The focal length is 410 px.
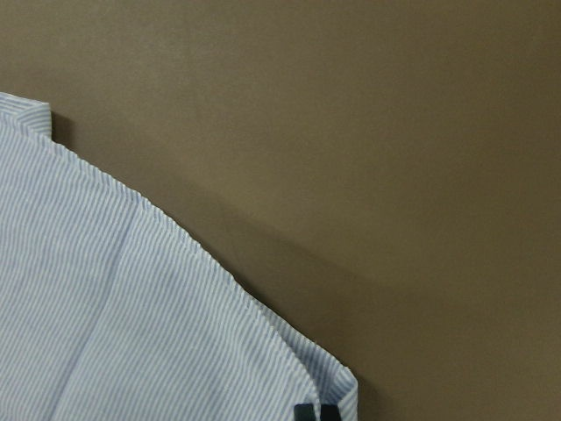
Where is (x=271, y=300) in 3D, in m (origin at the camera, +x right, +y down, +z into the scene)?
(-0.005, 0.043, 0.192)

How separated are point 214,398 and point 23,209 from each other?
0.14 meters

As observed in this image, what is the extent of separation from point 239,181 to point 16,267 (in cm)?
12.5

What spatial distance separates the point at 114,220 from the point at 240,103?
85 mm

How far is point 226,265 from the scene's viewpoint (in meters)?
0.20

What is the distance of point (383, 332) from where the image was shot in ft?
0.59

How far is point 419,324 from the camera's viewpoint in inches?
7.03

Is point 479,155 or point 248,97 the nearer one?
point 479,155

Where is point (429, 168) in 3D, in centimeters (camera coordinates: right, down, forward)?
(6.7, -1.8, 18.3)

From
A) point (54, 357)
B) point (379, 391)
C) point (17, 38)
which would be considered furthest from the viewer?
point (17, 38)

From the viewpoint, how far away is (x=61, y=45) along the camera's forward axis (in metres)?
0.22

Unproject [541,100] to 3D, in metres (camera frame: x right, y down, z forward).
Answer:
(0.113, -0.047, 0.176)

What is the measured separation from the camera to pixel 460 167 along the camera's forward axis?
180mm

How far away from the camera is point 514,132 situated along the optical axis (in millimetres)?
177

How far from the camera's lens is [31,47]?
0.23 m

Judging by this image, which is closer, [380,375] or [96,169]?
[380,375]

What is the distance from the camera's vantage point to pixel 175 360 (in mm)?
187

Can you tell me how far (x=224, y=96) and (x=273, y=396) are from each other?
0.463 ft

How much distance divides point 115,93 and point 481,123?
0.18 m

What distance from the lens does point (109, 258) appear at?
0.648 ft

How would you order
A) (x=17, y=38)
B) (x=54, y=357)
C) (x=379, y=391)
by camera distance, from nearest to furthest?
1. (x=379, y=391)
2. (x=54, y=357)
3. (x=17, y=38)

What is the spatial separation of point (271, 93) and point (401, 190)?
79 mm

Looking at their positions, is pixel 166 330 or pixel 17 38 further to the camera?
pixel 17 38
